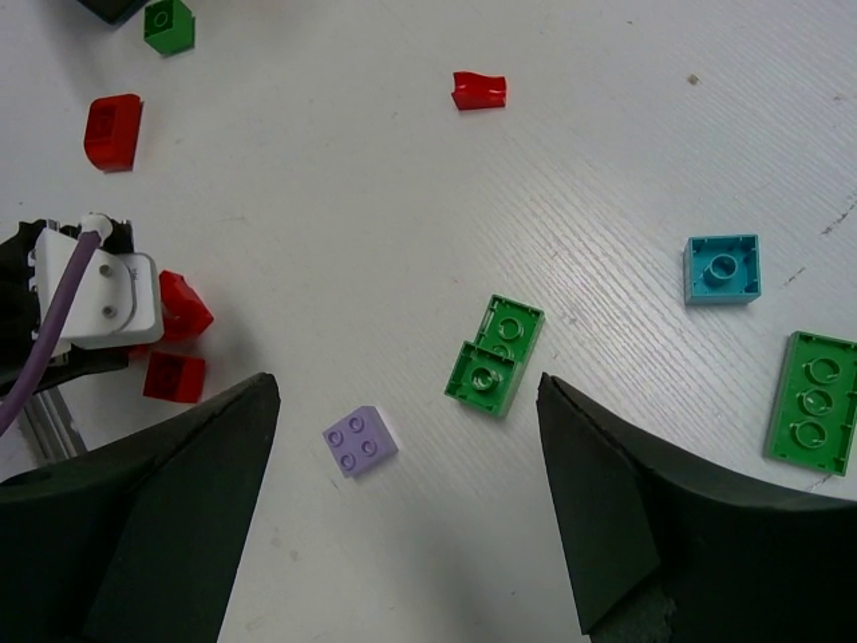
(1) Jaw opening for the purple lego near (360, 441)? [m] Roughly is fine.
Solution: 0.04 metres
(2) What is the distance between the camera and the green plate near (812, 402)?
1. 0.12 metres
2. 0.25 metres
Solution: 2
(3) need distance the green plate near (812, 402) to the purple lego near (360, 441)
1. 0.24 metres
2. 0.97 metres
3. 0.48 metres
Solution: 1
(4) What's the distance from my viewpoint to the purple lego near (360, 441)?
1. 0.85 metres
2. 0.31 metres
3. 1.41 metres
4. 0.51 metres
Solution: 2
